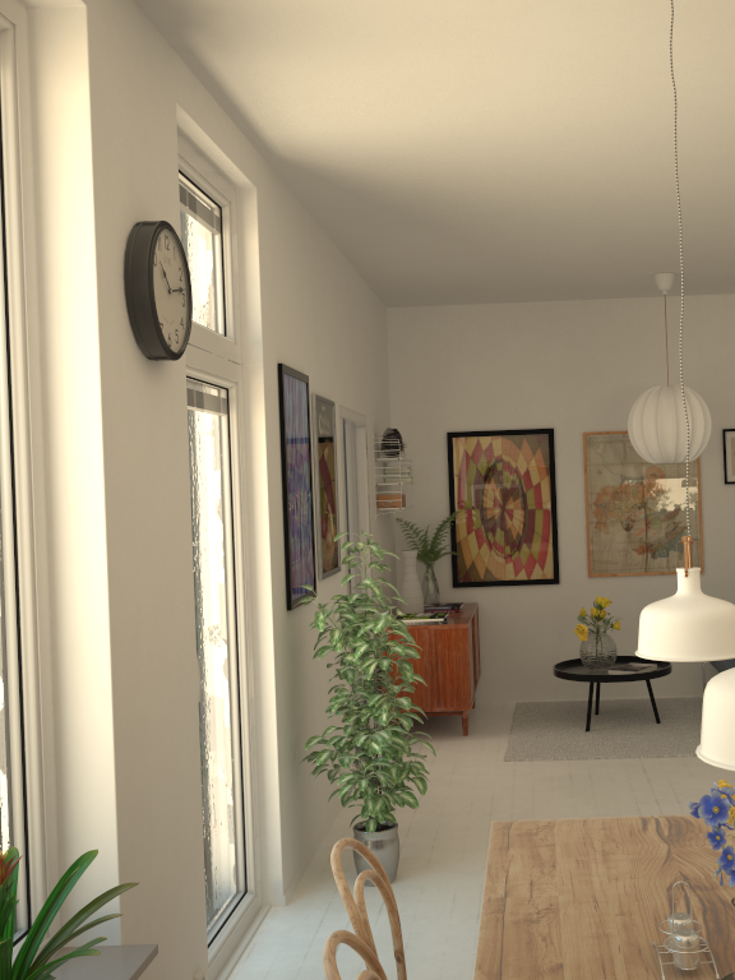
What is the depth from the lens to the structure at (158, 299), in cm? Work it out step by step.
Edges: (152, 221), (163, 360)
Physical size across the view ~ 37.2 cm
Apparent size = sqrt((163 - 152)**2 + (360 - 221)**2) = 139 px
Focal length ~ 1130 px
Depth = focal length * physical size / apparent size = 1130 * 37.2 / 139 = 302.4 cm
